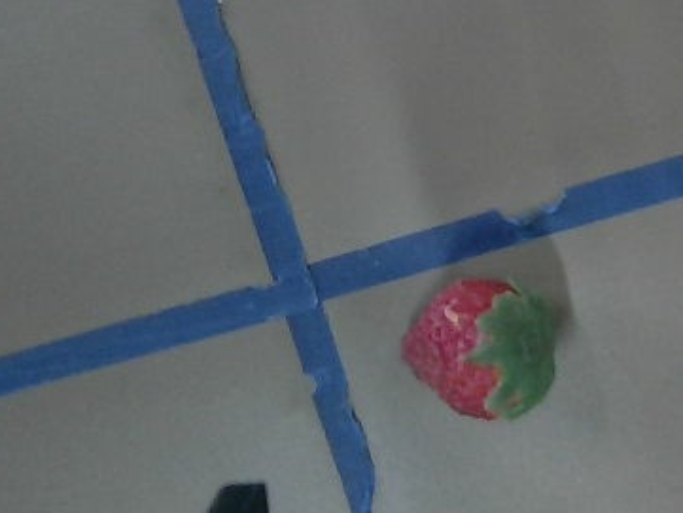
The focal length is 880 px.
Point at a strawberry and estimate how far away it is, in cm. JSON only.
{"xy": [481, 345], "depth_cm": 18.8}
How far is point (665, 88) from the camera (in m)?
0.207
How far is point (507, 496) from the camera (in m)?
0.223
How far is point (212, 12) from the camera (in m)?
0.210
